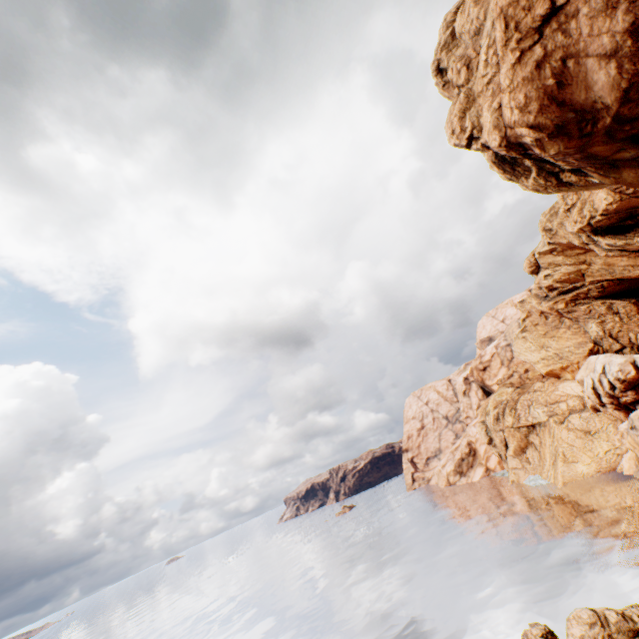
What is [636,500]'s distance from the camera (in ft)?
109

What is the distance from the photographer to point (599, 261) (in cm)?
4222

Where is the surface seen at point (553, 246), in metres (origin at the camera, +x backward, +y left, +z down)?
(-44.44, -32.56, -10.21)

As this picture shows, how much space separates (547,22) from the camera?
12195 millimetres

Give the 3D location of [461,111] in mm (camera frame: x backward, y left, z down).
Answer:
(-18594, -8280, -12115)

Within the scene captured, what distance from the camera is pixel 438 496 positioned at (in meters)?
74.2

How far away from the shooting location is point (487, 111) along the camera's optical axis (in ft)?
51.8

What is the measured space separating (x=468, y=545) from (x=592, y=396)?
2782 centimetres

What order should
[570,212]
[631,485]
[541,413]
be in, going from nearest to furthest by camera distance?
[570,212], [631,485], [541,413]

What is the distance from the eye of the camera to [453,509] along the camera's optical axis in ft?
193

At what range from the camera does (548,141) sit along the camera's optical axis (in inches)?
535

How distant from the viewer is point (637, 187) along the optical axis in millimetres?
15625

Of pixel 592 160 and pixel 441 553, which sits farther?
pixel 441 553

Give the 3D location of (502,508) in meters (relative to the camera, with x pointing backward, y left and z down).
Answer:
(-48.22, -27.65, 28.55)

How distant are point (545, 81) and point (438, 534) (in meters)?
57.3

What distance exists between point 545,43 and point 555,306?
49.7 m

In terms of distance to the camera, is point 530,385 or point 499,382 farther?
point 499,382

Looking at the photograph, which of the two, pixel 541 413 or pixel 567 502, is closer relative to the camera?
pixel 567 502

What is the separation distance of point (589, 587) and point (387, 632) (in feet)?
58.2

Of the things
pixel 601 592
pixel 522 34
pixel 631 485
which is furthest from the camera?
pixel 631 485

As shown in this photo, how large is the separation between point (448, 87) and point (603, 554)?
135 ft

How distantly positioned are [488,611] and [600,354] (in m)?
40.4

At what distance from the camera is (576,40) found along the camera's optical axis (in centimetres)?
1169
